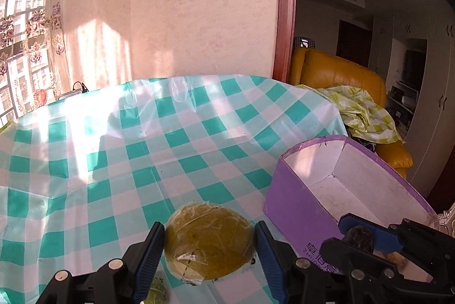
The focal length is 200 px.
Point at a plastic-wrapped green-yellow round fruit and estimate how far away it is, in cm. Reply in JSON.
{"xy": [208, 240], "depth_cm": 10.1}
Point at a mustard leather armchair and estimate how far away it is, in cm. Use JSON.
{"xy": [314, 69], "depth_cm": 112.4}
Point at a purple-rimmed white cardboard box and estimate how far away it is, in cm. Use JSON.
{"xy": [325, 178], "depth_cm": 42.3}
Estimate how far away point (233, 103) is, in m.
0.586
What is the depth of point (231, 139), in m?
0.541
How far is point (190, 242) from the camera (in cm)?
10.0
